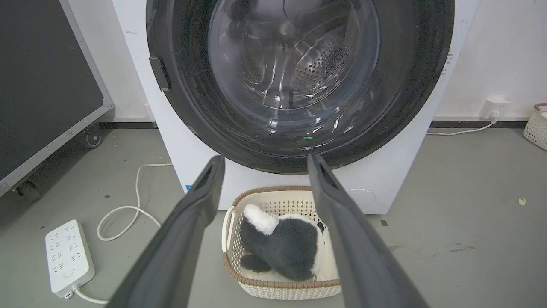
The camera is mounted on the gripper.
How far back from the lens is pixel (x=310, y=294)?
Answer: It's about 42.1 cm away.
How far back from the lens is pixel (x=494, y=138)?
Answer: It's about 92.8 cm away.
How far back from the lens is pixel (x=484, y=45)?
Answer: It's about 78.7 cm away.
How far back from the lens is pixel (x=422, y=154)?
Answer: It's about 87.0 cm away.
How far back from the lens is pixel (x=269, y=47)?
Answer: It's about 40.3 cm away.
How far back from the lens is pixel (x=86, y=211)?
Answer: It's about 71.5 cm away.
